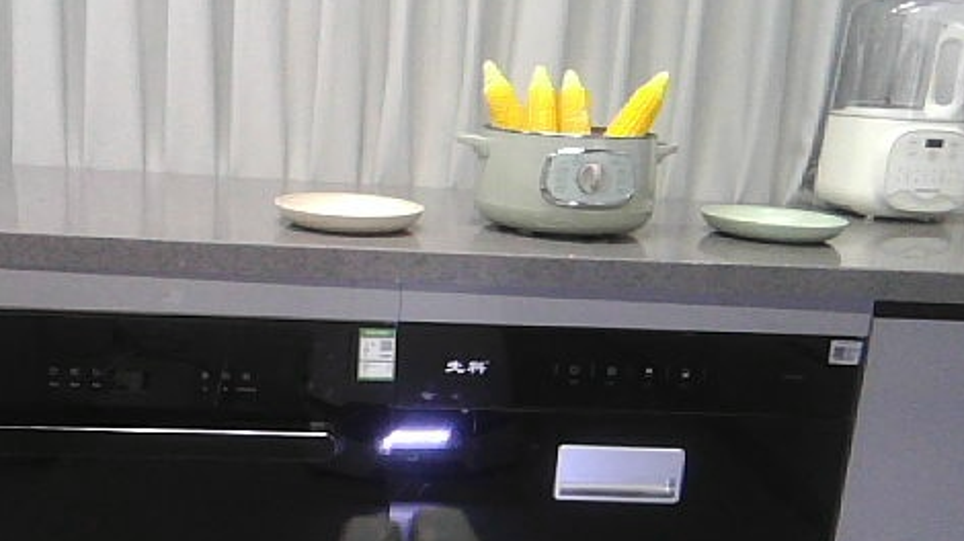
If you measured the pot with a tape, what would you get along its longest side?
0.23 meters.
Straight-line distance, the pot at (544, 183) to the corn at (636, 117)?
0.19 meters.
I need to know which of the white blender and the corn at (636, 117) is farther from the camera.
The white blender.
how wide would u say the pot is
0.12 meters.
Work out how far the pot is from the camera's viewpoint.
1.28 meters.
